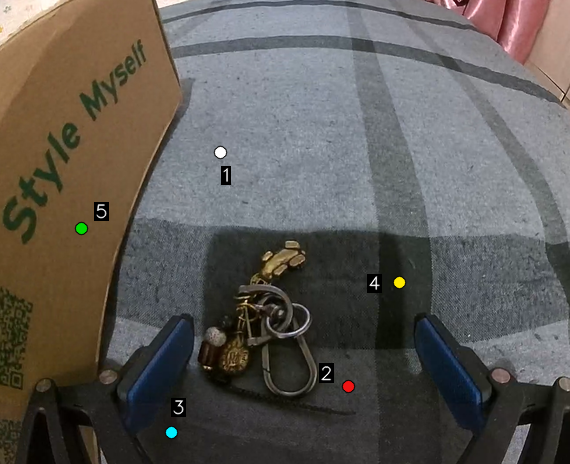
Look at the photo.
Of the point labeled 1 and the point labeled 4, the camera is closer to the point labeled 4.
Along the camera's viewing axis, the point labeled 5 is 9 centimetres out.
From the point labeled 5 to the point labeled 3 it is 9 centimetres.
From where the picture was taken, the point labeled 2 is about 9 centimetres away.
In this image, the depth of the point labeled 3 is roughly 8 centimetres.
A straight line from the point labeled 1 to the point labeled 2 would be 14 centimetres long.
